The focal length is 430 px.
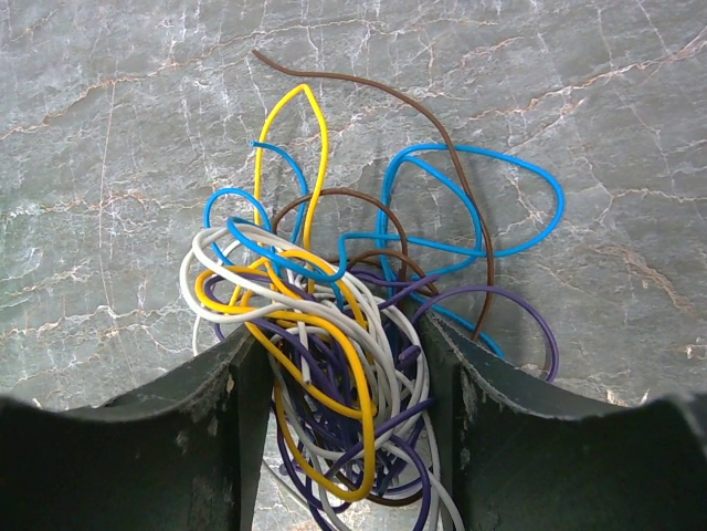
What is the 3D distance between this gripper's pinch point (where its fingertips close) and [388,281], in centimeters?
2.0

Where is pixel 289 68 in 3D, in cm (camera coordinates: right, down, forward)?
(-2.6, -8.5, 18.4)

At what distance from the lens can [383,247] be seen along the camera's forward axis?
0.520 ft

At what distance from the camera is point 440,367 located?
10.7 cm

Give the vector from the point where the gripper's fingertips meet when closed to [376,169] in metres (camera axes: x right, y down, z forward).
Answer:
(0.012, -0.055, 0.017)

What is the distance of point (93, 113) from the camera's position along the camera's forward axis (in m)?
0.21

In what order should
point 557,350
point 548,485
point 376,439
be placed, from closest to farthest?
point 548,485 < point 376,439 < point 557,350

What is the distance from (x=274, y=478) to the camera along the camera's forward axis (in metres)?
0.16

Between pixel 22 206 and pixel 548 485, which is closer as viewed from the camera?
pixel 548 485

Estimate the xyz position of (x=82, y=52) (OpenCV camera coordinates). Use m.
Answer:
(-0.140, -0.111, 0.222)

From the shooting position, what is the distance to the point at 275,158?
0.18m

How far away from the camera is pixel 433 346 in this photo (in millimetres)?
117

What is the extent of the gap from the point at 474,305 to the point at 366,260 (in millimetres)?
41

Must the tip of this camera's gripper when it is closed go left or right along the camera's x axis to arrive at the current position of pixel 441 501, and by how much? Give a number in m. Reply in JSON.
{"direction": "right", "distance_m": 0.025}

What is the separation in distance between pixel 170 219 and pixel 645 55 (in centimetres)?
19.2

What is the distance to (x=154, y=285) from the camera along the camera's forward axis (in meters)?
0.19

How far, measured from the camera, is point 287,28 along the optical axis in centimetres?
18.7

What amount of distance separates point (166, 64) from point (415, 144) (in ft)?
0.43

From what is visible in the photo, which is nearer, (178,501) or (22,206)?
(178,501)

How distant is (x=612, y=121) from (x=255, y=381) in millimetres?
142

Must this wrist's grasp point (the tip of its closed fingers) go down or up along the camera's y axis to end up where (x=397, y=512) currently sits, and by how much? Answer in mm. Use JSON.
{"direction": "down", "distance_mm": 67}

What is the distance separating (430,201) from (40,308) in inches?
7.50

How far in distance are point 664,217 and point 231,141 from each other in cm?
16.5

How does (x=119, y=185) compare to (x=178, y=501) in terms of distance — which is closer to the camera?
(x=178, y=501)

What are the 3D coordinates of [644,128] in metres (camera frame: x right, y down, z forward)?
(0.097, -0.045, 0.141)

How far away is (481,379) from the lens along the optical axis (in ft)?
0.28

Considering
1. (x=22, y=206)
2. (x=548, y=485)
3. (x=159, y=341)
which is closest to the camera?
(x=548, y=485)
